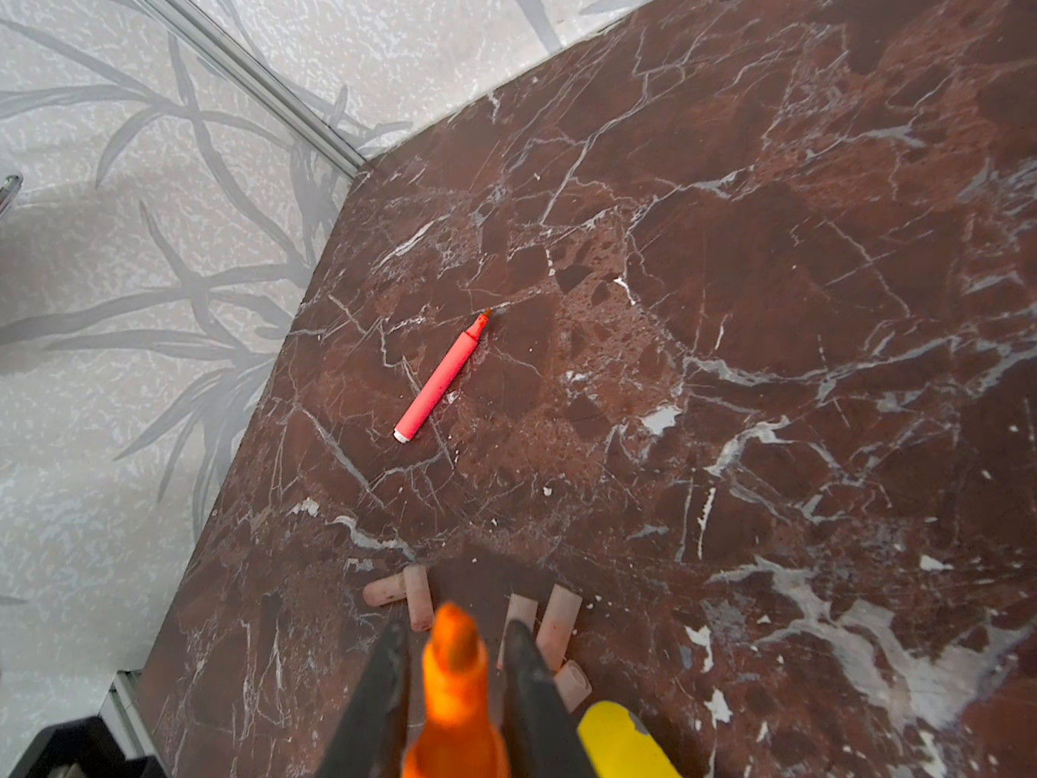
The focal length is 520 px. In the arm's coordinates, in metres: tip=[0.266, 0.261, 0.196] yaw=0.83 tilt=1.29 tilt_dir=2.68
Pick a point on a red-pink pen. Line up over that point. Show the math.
Red-pink pen: at (431, 392)
Spot straight below the gripper: (780, 731)
Error right in the image ≈ -0.170 m
Error up in the image ≈ 0.224 m
Image right, in the arm's axes = (cos(yaw), sin(yaw)) = (cos(0.83), sin(0.83)) = (0.675, 0.738)
Image up, in the arm's axes = (-sin(yaw), cos(yaw)) = (-0.738, 0.675)
Move = error right · image right + error up · image up = -0.170 · (0.675, 0.738) + 0.224 · (-0.738, 0.675) = (-0.280, 0.026) m
New position = tip + move = (0.266, 0.261) + (-0.280, 0.026) = (-0.014, 0.287) m
Length of the move = √((-0.280)² + 0.026²) = 0.281 m
Lined up before the move (within 0.02 m)? 0.281 ≥ 0.02, so no
